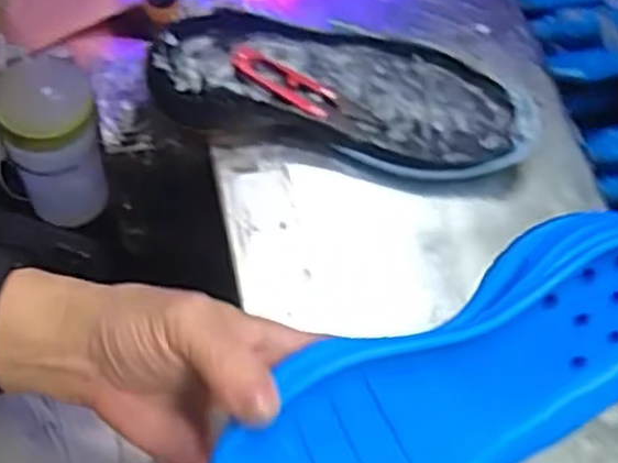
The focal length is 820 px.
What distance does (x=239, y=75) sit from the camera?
0.529 metres

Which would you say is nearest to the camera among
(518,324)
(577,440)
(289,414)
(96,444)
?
(289,414)

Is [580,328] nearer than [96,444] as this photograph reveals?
Yes

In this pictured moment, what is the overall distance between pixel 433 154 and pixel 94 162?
0.862 ft

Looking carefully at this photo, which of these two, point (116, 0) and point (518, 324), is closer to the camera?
point (518, 324)

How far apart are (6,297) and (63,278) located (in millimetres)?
29

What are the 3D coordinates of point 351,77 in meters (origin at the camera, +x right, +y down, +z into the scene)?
(0.027, -0.103, 0.546)

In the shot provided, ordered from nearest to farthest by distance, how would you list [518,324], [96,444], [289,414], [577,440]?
[289,414] → [518,324] → [577,440] → [96,444]

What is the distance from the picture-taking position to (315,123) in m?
0.520

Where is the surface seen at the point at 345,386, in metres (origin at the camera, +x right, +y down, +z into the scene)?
(0.014, 0.063, 0.343)

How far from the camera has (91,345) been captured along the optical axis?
381mm

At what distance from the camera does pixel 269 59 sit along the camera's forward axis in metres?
0.533

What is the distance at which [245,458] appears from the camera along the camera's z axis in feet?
1.074

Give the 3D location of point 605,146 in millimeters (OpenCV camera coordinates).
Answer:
(205, -60, 596)

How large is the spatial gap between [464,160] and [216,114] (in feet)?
0.515

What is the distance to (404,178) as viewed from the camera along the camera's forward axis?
0.530m

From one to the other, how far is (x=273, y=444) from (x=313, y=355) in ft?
0.133

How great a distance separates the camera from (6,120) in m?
0.572

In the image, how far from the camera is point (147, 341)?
1.161 ft

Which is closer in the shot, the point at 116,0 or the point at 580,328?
the point at 580,328

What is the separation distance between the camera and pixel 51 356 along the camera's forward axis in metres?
0.384

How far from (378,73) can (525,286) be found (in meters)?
0.234

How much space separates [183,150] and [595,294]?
0.329m
